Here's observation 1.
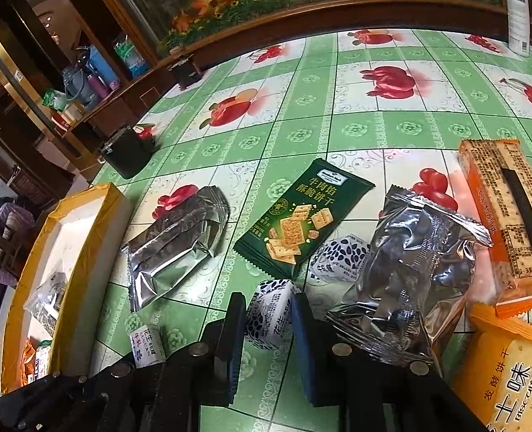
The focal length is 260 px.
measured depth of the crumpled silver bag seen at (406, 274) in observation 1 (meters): 0.103
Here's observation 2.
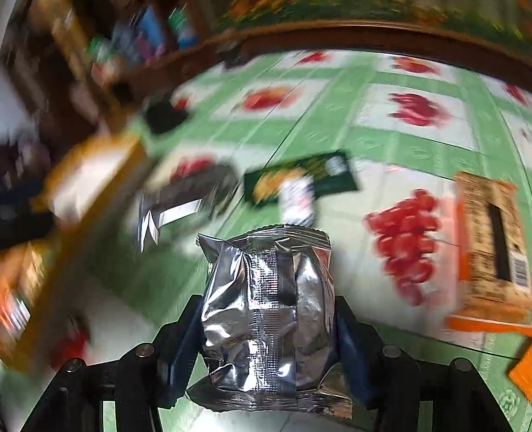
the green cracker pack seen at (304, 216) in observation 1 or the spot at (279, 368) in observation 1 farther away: green cracker pack seen at (304, 216) in observation 1
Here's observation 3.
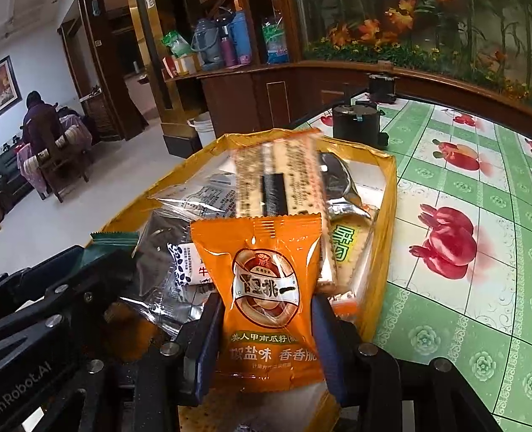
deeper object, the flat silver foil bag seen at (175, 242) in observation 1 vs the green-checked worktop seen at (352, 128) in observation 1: green-checked worktop
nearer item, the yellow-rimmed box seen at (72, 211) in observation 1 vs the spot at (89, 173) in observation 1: yellow-rimmed box seen at (72, 211) in observation 1
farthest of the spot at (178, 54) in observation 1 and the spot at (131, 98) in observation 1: spot at (131, 98) in observation 1
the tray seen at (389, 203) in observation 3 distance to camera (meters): 0.163
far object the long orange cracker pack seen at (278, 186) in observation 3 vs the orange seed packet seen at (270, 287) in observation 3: long orange cracker pack
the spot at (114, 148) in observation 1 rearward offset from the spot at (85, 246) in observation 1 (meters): 0.097
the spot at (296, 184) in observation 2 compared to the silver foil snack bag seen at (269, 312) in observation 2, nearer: silver foil snack bag seen at (269, 312) in observation 2
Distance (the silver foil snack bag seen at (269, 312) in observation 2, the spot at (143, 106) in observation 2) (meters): 0.352
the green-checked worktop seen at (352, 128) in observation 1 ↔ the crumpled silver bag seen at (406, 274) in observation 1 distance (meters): 0.153
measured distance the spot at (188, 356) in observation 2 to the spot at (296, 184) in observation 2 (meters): 0.130
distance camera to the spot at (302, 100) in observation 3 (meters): 1.334
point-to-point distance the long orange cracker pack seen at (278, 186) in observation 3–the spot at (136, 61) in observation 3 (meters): 4.966
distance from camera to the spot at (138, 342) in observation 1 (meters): 0.143
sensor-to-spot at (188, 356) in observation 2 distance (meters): 0.083
